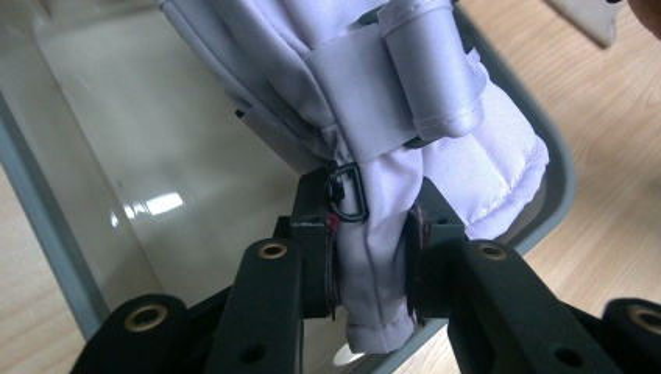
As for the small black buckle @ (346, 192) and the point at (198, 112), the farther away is the point at (198, 112).
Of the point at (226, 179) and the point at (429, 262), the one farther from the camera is the point at (226, 179).
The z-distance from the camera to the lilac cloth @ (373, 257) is 8.7 centimeters.
